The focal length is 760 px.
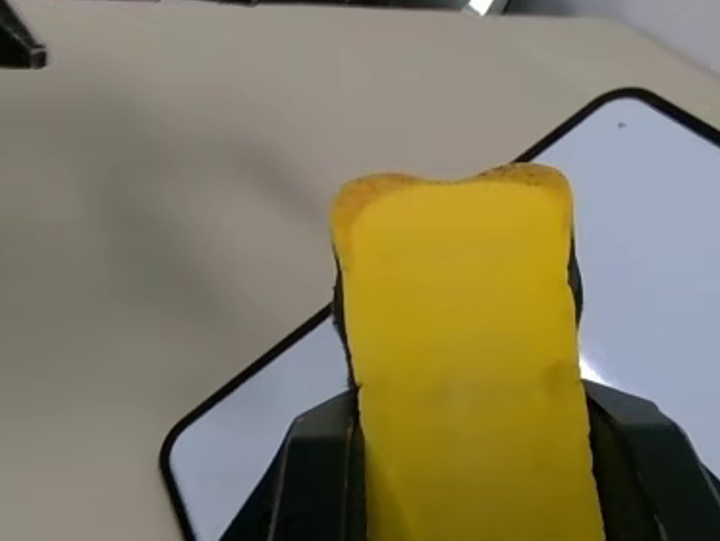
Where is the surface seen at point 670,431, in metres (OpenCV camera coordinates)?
(0.032, 0.017, 0.076)

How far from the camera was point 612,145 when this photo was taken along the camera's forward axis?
0.239 metres

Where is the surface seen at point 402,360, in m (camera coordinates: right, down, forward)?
(0.005, 0.010, 0.083)

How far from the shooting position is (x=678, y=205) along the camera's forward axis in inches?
8.47

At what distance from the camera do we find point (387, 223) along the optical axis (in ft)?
0.307

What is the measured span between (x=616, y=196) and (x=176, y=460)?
0.530 ft

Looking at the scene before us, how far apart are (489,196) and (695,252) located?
5.31 inches

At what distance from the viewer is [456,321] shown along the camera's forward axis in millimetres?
85

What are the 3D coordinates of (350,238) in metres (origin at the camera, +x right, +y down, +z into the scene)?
(-0.001, -0.004, 0.093)

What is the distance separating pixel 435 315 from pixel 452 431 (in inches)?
0.56

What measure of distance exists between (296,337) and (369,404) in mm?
178

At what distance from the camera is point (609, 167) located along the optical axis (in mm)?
236

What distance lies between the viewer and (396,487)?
0.249 feet

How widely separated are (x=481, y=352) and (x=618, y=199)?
161 mm

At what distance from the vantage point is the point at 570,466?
0.075 meters

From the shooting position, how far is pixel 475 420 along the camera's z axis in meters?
0.078

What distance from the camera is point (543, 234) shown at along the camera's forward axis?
90mm
